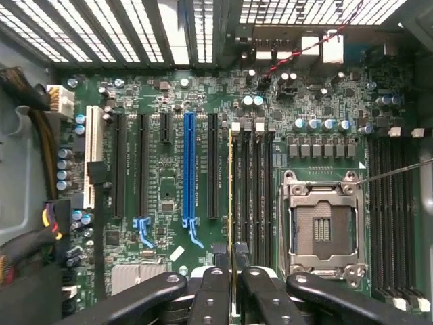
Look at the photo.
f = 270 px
Find the depth of the motherboard seen at (163,102).
Answer: 237 mm.
What's the 3D distance the empty processor socket seen at (323,226) to pixel (156,148)?
Answer: 162 mm.
Can you tell how far the empty processor socket seen at (323,226) is from the camera?
Answer: 233 mm.
Camera-to-pixel (332,15) range?
Answer: 196 mm.
From the camera's point of view, how much farther is pixel (295,103) than pixel (141,30)?
Answer: 61 mm.
From the camera's point of view, is pixel (163,123) or pixel (152,24) farther away?
Answer: Pixel (163,123).
